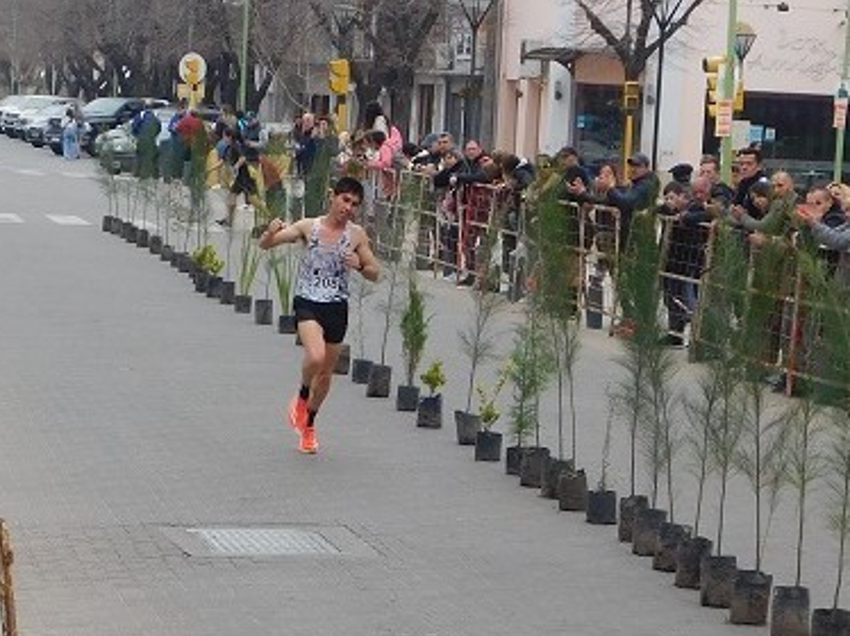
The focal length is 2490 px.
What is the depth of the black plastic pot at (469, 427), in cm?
1543.8
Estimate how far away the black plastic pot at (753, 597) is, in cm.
1046.1
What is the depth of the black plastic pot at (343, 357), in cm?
1899.2
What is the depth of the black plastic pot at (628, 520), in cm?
1228.9
